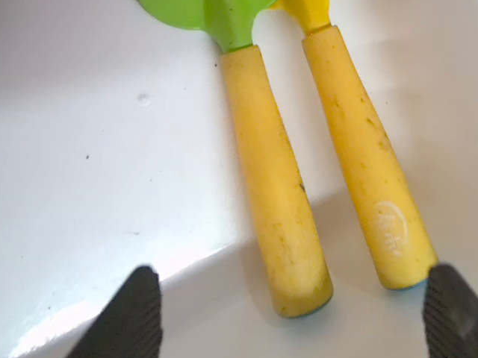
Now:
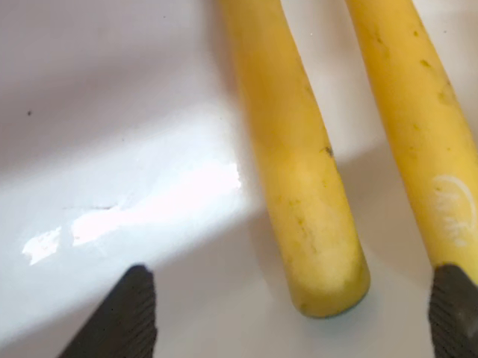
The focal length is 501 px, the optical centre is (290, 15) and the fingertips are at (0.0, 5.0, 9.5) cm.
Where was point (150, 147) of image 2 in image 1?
[171, 186]
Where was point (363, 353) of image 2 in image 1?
[327, 349]
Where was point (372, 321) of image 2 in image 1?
[335, 325]
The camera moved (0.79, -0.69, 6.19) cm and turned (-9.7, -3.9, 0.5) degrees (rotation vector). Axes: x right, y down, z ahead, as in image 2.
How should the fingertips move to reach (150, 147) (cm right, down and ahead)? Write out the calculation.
In image 1: (171, 186)
Lens distortion: small
Corrected for the turn = (171, 186) rotated by (9.7, 3.9, -0.5) degrees = (212, 95)
Disparity in x = 212 - 150 = 62 px
Pixels from centre = 212 - 290 = -78 px
Depth = (focal length · move right - pixels from centre · move ahead) / disparity = (501 · 0.79 - (-78) · 6.19) / 62 = (395.79 - (-482.82)) / 62 = 878.61 / 62 = 14.2 cm
Right of the camera ≈ -4.0 cm
Down from the camera ≈ 3.5 cm
Offset = (right, down, depth) - fingertips = (-4.0, 3.5, 14.2) - (0.0, 5.0, 9.5) = (-4.0, -1.5, 4.7) cm
Between the fingers? no
